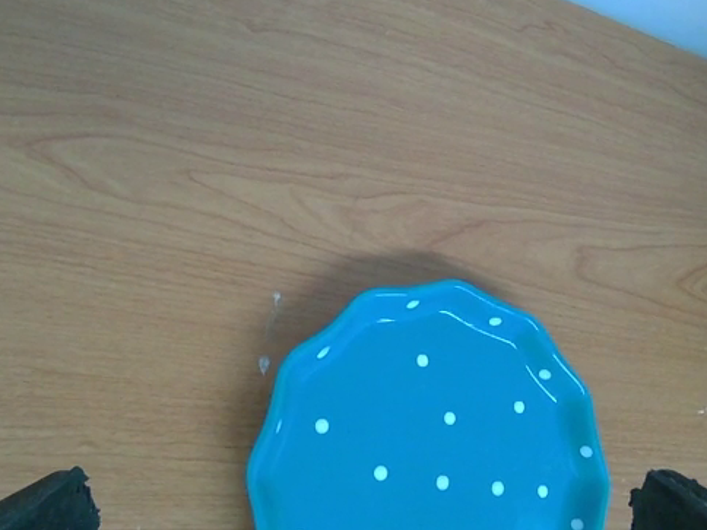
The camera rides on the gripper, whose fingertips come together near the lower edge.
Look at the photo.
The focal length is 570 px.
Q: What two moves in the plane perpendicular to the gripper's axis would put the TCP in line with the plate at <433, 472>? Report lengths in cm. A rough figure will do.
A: 4 centimetres right; 13 centimetres down
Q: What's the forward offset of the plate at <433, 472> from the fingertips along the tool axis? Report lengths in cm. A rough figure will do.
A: 15 centimetres
